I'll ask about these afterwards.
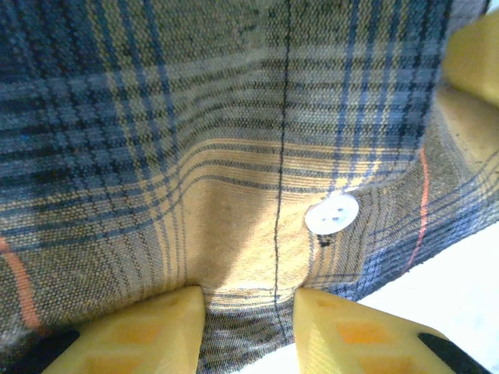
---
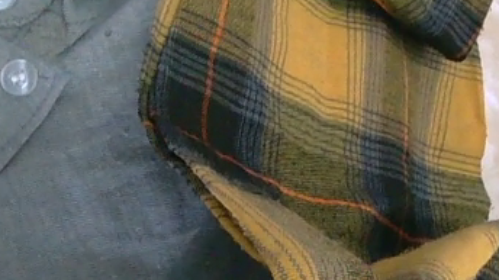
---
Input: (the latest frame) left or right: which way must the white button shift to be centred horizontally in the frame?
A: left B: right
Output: B
